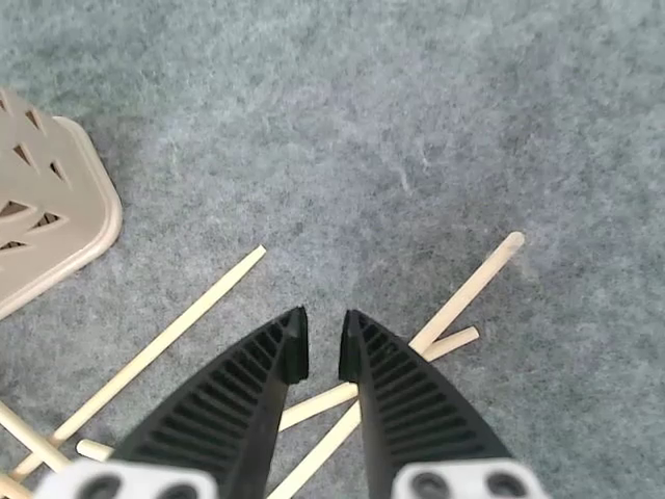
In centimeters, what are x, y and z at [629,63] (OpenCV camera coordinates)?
(10.8, -7.0, 17.6)

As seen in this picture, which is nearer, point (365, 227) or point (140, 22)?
point (365, 227)

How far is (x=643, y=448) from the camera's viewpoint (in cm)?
15.2

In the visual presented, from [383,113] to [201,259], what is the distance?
0.10 meters

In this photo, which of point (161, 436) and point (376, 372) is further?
point (376, 372)

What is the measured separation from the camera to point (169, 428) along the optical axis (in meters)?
0.09

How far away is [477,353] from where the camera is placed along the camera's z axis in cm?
16.7

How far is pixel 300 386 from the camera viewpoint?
0.18 m

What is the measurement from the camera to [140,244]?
0.20 m

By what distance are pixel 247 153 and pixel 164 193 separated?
0.132 feet

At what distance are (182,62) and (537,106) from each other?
0.504 feet

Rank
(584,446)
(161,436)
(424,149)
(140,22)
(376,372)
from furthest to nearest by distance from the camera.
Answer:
(140,22), (424,149), (584,446), (376,372), (161,436)

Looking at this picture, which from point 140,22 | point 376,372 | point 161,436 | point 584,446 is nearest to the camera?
point 161,436

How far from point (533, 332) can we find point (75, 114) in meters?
0.22

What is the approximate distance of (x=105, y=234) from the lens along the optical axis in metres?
0.20

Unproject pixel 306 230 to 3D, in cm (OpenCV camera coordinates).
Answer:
(-1.5, -0.8, 18.8)

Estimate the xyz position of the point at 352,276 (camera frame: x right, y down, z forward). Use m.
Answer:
(0.004, 0.010, 0.180)

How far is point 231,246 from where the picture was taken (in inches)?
7.58

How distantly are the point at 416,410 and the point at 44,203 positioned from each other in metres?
0.15

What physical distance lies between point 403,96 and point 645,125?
0.293 ft

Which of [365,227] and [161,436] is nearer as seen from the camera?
[161,436]

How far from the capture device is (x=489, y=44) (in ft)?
0.61

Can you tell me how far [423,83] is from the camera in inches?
7.41
